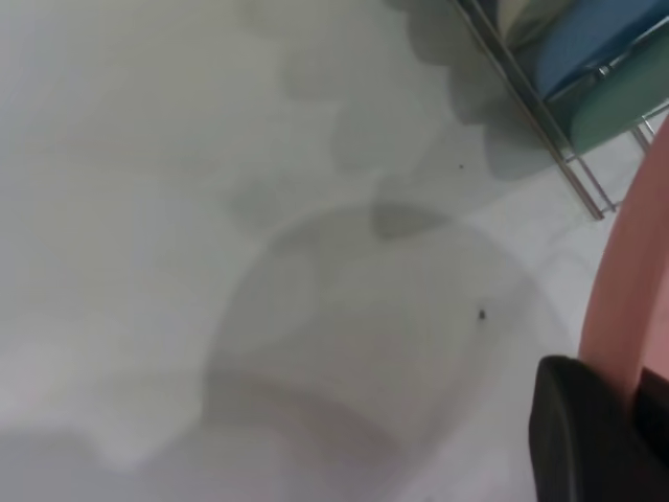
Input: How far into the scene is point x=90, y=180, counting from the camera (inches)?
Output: Its depth is about 9.5 inches.
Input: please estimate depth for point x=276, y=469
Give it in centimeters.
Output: 24.5 centimeters.
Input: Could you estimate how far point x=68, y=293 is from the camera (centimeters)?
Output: I'd estimate 22.5 centimeters.
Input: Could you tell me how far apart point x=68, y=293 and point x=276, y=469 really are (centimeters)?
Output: Looks like 10.0 centimeters.
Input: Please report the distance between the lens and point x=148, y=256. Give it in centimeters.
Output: It's 24.3 centimeters away.
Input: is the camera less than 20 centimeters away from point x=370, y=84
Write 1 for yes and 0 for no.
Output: 0
